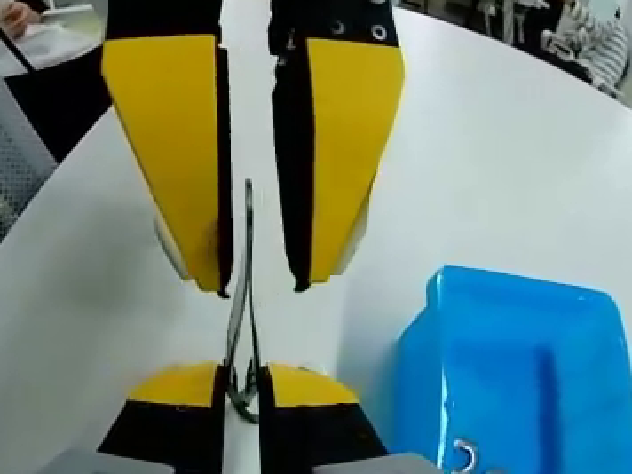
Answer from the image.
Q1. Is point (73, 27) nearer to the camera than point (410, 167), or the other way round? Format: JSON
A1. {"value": "point (410, 167)"}

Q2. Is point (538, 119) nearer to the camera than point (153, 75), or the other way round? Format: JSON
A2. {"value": "point (153, 75)"}

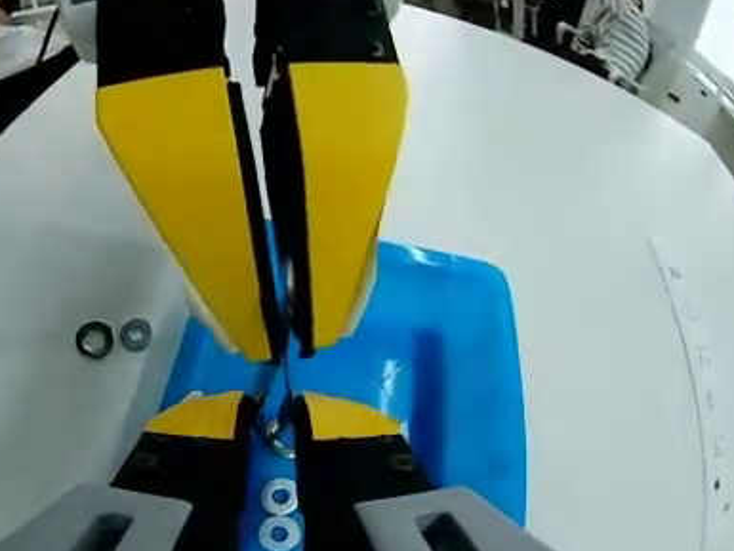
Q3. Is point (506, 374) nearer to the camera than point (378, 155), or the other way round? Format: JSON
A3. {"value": "point (378, 155)"}

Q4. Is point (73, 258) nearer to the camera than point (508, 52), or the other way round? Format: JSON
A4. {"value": "point (73, 258)"}

